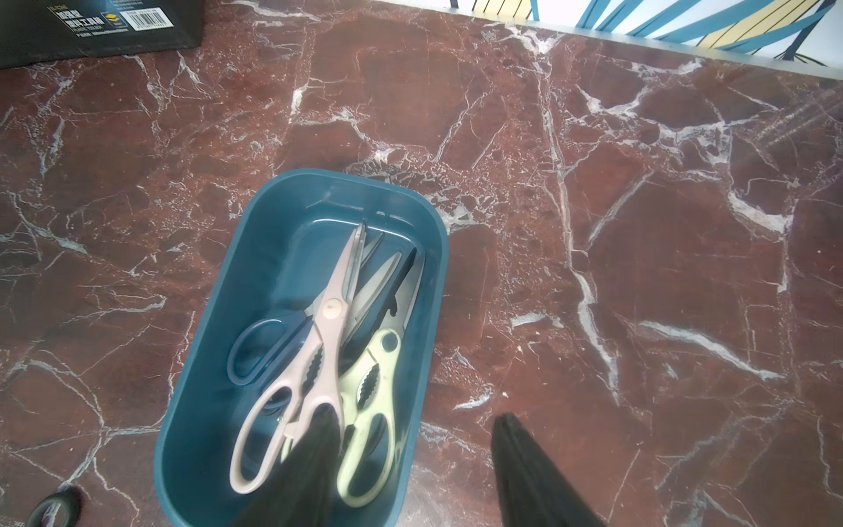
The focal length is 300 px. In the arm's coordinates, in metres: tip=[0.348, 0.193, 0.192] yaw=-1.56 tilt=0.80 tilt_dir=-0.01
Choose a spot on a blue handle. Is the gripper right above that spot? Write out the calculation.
Blue handle: pixel (291, 321)
Going straight down, the gripper lands at: (412, 398)
Offset right in the picture: about -0.102 m
Offset up in the picture: about 0.053 m
Picture right, in the arm's axes = (cos(yaw), sin(yaw)) = (cos(-1.56), sin(-1.56)) = (0.011, -1.000)
Picture up, in the arm's axes = (-sin(yaw), cos(yaw)) = (1.000, 0.011)
Move = offset right * picture right + offset up * picture up = -0.102 * (0.011, -1.000) + 0.053 * (1.000, 0.011) = (0.052, 0.103) m
Target = tip + move = (0.348, 0.193) + (0.052, 0.103) = (0.400, 0.296) m
Length of the move = sqrt(0.052^2 + 0.103^2) = 0.115 m
Lined up (within 0.02 m)? 0.115 >= 0.02, so no
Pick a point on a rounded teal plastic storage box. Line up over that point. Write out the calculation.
Rounded teal plastic storage box: pixel (303, 213)
Going straight down, the gripper lands at: (412, 398)
Offset right in the picture: about -0.105 m
Offset up in the picture: about 0.149 m
Picture right, in the arm's axes = (cos(yaw), sin(yaw)) = (cos(-1.56), sin(-1.56)) = (0.011, -1.000)
Picture up, in the arm's axes = (-sin(yaw), cos(yaw)) = (1.000, 0.011)
Move = offset right * picture right + offset up * picture up = -0.105 * (0.011, -1.000) + 0.149 * (1.000, 0.011) = (0.148, 0.107) m
Target = tip + move = (0.348, 0.193) + (0.148, 0.107) = (0.496, 0.300) m
Length of the move = sqrt(0.148^2 + 0.107^2) = 0.183 m
Already lined up (within 0.02 m)? 0.183 >= 0.02, so no
